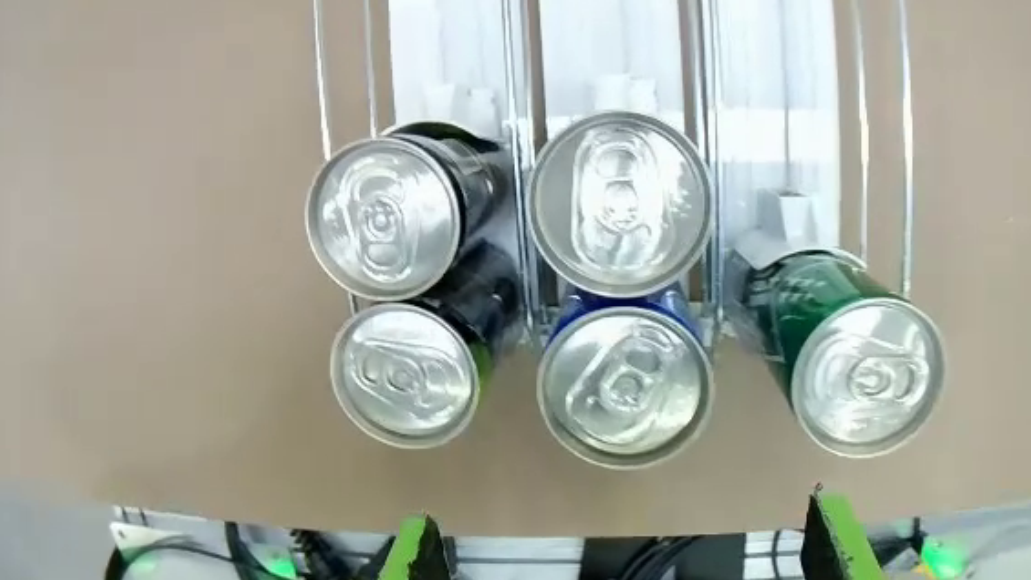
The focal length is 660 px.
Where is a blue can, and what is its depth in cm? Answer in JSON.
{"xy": [624, 372], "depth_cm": 19.1}
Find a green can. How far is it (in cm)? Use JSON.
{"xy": [853, 351], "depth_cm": 18.4}
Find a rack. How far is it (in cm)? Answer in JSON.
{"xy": [544, 11], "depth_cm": 28.4}
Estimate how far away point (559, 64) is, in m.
0.291
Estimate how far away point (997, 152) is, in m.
0.292
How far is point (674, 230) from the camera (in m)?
0.179
